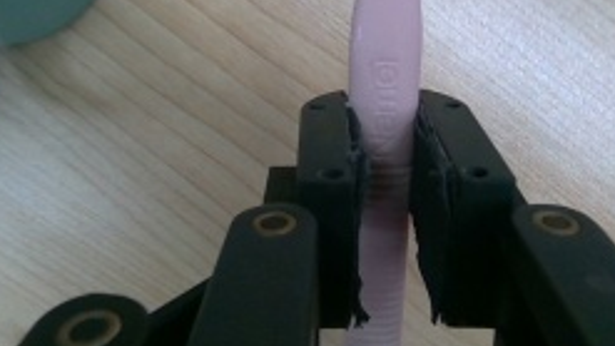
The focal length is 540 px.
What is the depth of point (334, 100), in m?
0.105
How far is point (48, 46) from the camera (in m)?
0.172
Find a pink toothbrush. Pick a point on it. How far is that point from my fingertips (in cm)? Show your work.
Where the fingertips would meet: at (375, 135), depth ~ 11.2 cm
Pink toothbrush: at (387, 16), depth ~ 9.3 cm
Forward = object depth - fingertip depth = 9.3 - 11.2 = -1.9 cm
Right of the fingertips ~ 0.1 cm
Down from the fingertips ~ -2.2 cm
Straight-line distance = sqrt(forward**2 + right**2 + down**2) = sqrt((-1.9)**2 + 0.1**2 + (-2.2)**2) = 2.9 cm
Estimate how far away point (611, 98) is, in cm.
16.1
